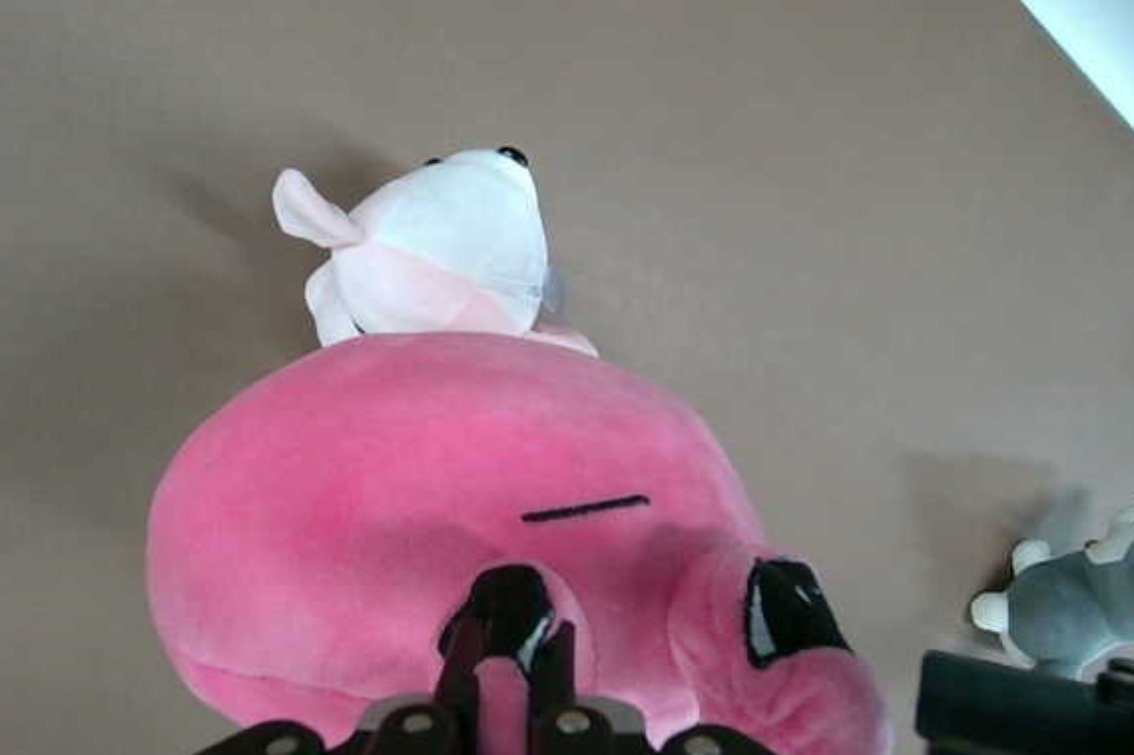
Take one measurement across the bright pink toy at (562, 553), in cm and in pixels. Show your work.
Physical size ≈ 16.2 cm
Endpoints: (151, 512), (812, 578)
Size in the image = √((812 − 151)² + (578 − 512)²) = 664 px
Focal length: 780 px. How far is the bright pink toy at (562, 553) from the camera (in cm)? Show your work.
Depth = focal length × physical size / size in the image = 780 × 16.2 / 664 = 19.0 cm
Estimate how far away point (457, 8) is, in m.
0.464
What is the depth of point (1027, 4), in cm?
61.4
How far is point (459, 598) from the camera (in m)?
0.179
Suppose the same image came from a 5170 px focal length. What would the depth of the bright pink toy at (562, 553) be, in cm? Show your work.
Depth = focal length × physical size / size in the image = 5170 × 16.2 / 664 = 126.1 cm
